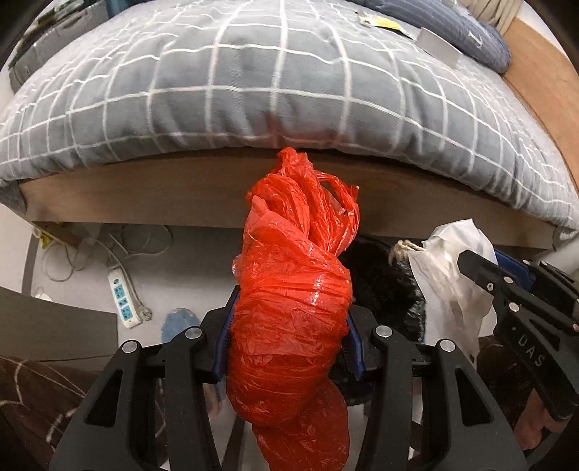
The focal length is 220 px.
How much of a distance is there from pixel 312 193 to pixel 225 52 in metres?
0.121

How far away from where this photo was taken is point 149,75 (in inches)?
4.29

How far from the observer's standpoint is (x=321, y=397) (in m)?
0.079

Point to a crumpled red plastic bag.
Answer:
(293, 290)

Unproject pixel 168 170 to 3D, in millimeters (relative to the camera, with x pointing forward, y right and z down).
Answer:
(203, -125, -71)

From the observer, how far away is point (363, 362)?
6.3 cm

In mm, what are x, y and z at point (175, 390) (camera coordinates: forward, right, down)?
(46, -31, 43)

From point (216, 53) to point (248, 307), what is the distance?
16.2 cm

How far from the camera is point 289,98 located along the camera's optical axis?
0.126 metres

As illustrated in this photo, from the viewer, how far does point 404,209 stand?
0.276 m

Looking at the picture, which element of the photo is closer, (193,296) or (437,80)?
(437,80)

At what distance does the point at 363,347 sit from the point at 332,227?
2.22 inches

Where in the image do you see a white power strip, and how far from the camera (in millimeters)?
(125, 296), 479 millimeters

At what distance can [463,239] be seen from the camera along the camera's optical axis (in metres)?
0.129

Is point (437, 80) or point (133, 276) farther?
point (133, 276)

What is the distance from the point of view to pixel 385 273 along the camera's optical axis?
1.229 feet

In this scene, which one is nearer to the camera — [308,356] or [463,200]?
[308,356]

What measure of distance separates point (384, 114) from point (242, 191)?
17.0 cm

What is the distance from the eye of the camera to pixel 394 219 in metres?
0.306
